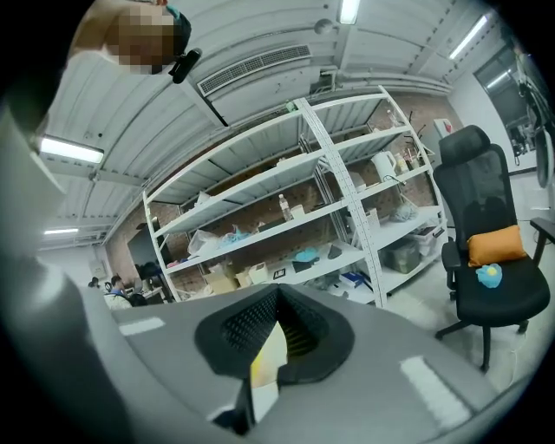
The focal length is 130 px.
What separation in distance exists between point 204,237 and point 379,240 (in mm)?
1542

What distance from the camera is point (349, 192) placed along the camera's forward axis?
87.8 centimetres

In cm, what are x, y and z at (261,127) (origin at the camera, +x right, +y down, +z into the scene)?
(-14.4, -75.4, 93.3)

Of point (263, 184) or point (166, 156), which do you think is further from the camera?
point (166, 156)

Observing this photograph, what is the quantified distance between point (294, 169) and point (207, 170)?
0.901 m

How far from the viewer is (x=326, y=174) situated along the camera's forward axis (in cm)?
145.9

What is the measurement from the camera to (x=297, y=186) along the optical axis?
1.553 meters

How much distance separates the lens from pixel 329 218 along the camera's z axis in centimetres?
150.0

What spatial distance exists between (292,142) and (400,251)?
1550 mm

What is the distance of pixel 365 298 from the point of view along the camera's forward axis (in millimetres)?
867

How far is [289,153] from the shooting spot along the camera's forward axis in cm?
150.7

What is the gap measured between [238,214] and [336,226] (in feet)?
3.989

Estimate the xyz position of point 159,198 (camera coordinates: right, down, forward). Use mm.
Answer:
(-1394, -251, 1212)

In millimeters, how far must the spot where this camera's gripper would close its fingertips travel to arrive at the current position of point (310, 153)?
994

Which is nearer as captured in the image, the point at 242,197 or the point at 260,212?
the point at 242,197

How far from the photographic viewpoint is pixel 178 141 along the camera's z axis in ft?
5.353

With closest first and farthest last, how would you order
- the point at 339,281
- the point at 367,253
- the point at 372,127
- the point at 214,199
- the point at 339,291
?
the point at 367,253 → the point at 214,199 → the point at 339,291 → the point at 339,281 → the point at 372,127

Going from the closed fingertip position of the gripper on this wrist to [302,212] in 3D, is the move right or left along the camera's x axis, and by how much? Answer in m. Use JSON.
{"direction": "right", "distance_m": 0.175}

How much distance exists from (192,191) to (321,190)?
1.603 m

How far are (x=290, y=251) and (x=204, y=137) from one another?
1.956m

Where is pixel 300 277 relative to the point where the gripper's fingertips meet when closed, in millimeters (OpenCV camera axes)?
(170, 387, 841)

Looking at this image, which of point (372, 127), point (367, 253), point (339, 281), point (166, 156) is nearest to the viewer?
point (367, 253)

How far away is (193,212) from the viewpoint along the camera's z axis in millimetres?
1026

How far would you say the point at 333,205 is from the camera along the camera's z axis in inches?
35.26

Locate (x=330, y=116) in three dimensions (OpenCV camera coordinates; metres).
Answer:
(0.518, -1.033, 1.065)

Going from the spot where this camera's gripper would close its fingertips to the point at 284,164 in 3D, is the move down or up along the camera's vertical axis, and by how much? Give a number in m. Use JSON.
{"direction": "up", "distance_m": 0.463}

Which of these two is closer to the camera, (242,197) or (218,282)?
(218,282)
